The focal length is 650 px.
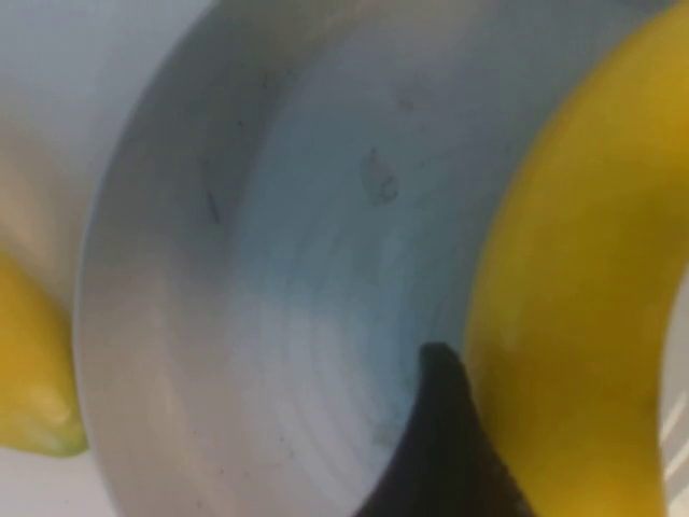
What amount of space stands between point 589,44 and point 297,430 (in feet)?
0.382

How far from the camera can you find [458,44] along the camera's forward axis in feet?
0.503

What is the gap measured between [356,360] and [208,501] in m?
0.052

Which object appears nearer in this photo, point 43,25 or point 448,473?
point 448,473

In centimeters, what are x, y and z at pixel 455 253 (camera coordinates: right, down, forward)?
(2.8, -0.5, 16.0)

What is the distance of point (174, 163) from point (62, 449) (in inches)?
2.86

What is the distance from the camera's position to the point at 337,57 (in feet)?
0.503

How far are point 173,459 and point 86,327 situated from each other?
0.040 m

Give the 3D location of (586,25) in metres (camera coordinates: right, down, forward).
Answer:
(0.056, -0.056, 0.150)

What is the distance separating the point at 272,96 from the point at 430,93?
37mm

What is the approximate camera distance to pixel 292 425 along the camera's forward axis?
16.7 cm

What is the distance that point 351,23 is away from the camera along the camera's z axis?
0.149m

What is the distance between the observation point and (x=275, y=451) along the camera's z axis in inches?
6.63

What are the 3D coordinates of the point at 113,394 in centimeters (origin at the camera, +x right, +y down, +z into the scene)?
(-5.5, 2.9, 15.8)

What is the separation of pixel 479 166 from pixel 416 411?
83 mm

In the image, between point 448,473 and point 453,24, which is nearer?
point 448,473

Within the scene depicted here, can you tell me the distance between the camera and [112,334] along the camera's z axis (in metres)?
0.156

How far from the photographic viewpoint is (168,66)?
0.474 ft

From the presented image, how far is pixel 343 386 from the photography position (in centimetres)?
16.6

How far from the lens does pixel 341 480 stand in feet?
0.550
